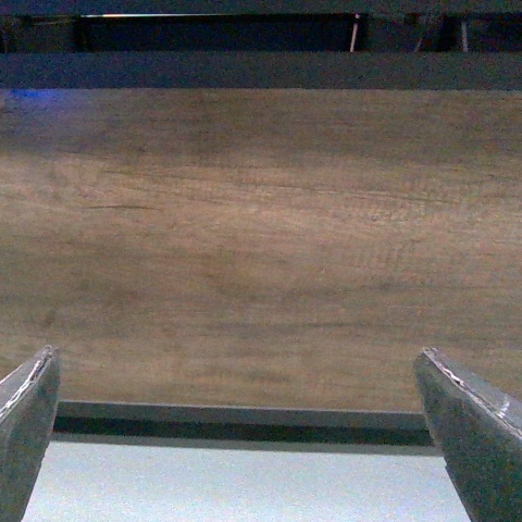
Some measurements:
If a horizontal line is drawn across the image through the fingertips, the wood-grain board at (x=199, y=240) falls above it.
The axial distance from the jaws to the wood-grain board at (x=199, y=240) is 31.6 cm.
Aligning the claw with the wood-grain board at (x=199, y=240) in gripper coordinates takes 0.9 cm left and 12.7 cm down.
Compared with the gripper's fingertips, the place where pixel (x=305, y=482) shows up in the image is lower.
